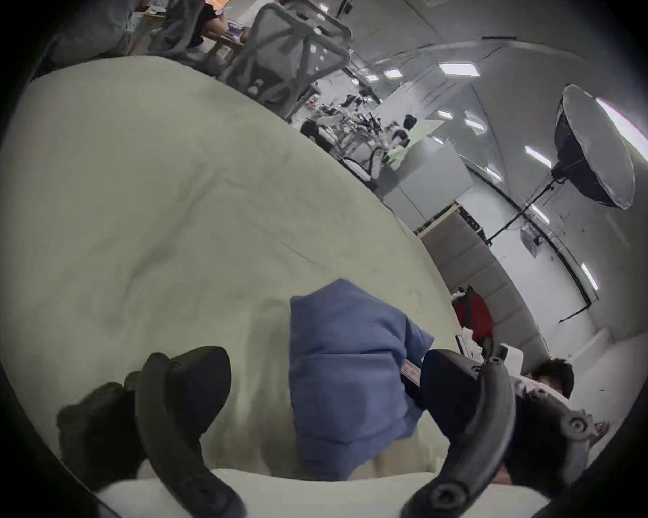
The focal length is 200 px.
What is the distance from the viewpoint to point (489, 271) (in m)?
0.83

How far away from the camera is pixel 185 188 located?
16.9 centimetres

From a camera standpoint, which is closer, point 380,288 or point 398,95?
point 380,288

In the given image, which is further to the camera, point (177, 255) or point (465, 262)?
point (465, 262)

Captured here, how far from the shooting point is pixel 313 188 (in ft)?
1.37

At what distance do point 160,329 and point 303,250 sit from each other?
0.19 metres

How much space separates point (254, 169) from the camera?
0.959 ft

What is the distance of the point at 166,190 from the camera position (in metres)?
0.15

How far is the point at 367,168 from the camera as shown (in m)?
3.00

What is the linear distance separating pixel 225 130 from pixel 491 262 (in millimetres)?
1278

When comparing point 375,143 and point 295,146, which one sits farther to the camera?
point 375,143

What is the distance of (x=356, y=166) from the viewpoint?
2777 millimetres

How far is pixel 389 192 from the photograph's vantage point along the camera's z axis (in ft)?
10.05

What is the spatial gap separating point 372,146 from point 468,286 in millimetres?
2680

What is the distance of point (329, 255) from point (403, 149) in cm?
360.4

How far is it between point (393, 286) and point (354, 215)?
0.707ft

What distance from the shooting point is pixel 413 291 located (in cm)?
48.3

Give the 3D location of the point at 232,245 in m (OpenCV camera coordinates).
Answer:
(-0.087, -0.013, 0.176)

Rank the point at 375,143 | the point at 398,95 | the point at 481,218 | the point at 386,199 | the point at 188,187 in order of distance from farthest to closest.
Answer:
the point at 481,218 > the point at 398,95 > the point at 386,199 > the point at 375,143 > the point at 188,187

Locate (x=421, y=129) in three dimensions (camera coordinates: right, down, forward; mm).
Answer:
(1827, -2461, 2916)

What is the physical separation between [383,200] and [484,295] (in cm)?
263.0

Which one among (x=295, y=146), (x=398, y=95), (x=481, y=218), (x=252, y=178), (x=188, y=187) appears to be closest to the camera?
(x=188, y=187)

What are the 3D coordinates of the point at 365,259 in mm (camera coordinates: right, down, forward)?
(80, 1, 377)
